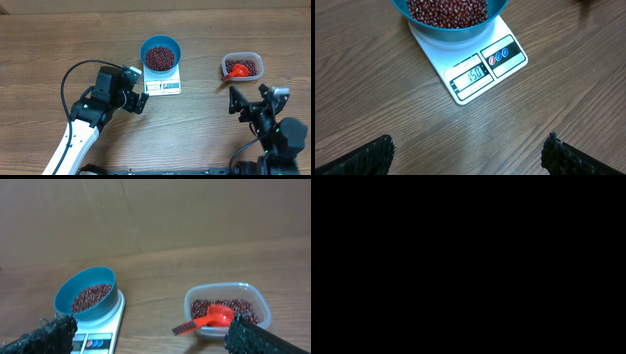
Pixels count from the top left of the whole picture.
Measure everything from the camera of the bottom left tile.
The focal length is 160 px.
Query: Which direction, left or right, aligns the end effector with the tub seen at (189,300)?
Result: right
Query: For alignment with the scoop seen at (213,317), what lateral step should the arm take? Report lengths in inches.
Result: 4.7 in right
Query: What is the projected distance from the fingertips to the tub seen at (189,300) along the approach direction? Report lengths in inches.
Result: 8.8 in
